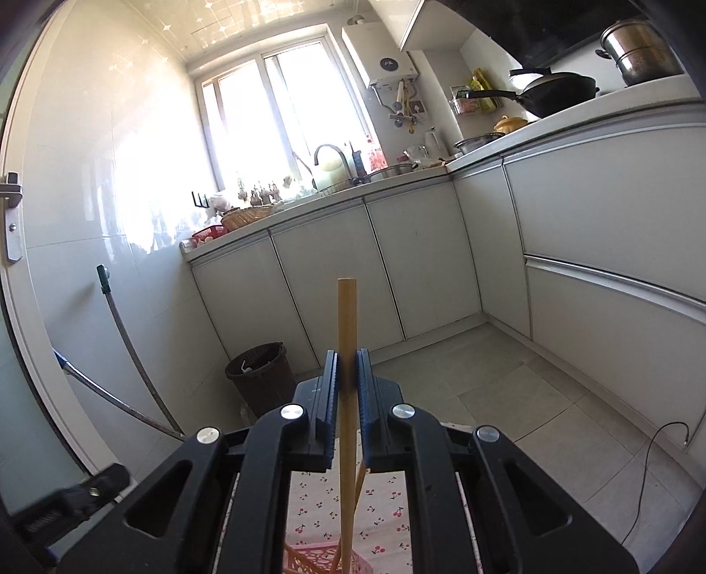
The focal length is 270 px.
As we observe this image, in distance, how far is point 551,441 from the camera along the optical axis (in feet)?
1.61

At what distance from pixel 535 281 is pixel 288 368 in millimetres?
930

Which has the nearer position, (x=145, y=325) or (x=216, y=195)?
(x=145, y=325)

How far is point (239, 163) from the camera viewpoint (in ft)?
5.19

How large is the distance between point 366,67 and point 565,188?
1415 mm

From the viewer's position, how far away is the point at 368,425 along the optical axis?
0.08m

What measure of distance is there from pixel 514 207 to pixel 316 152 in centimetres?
100.7

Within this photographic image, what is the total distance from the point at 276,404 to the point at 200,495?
991 millimetres

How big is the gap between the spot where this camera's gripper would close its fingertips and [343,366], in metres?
0.01

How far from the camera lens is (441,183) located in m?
1.05

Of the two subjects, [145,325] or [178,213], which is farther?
[178,213]

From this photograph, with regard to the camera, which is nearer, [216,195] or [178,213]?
[178,213]

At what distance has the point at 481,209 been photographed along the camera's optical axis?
912 mm

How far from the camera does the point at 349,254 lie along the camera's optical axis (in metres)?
1.10

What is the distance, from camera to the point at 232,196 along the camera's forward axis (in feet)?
5.07

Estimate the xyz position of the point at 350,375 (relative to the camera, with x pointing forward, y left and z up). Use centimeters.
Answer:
(11.7, -0.1, -3.7)

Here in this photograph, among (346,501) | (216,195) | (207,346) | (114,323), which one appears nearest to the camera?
(346,501)

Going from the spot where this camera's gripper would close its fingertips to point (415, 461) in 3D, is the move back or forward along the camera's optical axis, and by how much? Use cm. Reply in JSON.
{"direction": "back", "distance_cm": 7.0}

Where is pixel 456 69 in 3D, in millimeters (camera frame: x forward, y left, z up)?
(1106, -633, 1305)

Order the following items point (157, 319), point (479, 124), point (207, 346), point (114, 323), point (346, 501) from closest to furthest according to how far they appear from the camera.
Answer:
point (346, 501), point (114, 323), point (157, 319), point (207, 346), point (479, 124)

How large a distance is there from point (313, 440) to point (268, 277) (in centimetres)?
107.6

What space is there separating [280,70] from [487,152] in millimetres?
1636

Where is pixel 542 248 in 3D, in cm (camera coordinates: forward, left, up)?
(63.9, -56.7, 12.6)

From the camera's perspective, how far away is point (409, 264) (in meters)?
1.12

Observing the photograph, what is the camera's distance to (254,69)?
4.679ft

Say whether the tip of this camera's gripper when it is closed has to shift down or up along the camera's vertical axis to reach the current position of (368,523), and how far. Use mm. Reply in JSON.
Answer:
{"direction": "down", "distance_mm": 295}

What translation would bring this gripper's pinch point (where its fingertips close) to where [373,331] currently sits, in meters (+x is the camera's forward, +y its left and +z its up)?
(1.054, -0.107, -0.138)
